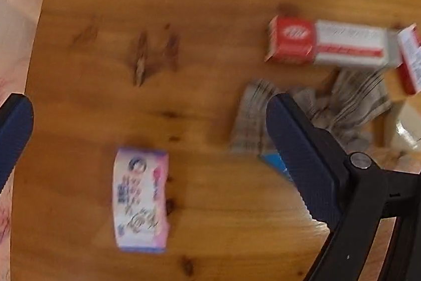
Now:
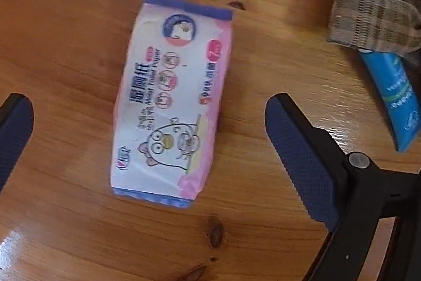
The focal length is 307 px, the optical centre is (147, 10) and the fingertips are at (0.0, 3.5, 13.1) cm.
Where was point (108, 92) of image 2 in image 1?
[107, 198]
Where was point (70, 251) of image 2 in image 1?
out of view
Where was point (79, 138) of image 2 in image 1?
[96, 222]
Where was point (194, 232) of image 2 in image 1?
[174, 267]
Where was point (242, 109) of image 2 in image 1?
[187, 195]
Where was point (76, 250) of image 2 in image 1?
out of view
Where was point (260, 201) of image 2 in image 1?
[209, 245]
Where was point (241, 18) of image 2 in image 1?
[176, 146]
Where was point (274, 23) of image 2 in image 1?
[197, 145]
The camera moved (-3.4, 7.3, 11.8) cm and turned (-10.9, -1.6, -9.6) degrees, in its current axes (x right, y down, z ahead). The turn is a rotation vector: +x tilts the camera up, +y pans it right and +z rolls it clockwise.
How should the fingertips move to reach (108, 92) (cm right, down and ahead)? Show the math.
Same point in image 1: (107, 198)
Lens distortion: too large to triangulate
Depth by eye: about 16.2 cm
Right of the camera = (x - centre x) * depth / focal length = (108 - 147) * 16.2 / 307 = -2.1 cm
Down from the camera = (y - centre y) * depth / focal length = (92 - 10) * 16.2 / 307 = 4.3 cm
Offset = (right, down, depth) - fingertips = (-2.1, 4.3, 16.2) - (0.0, 3.5, 13.1) = (-2.1, 0.8, 3.1) cm
Between the fingers? no
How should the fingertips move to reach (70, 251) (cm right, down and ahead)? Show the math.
Same point in image 1: out of view, so can't triangulate
Depth by eye: about 14.7 cm
Right of the camera: about -4.9 cm
Down from the camera: about 15.4 cm
Offset = (right, down, depth) - fingertips = (-4.9, 15.4, 14.7) - (0.0, 3.5, 13.1) = (-4.9, 11.9, 1.6) cm
Between the fingers? no
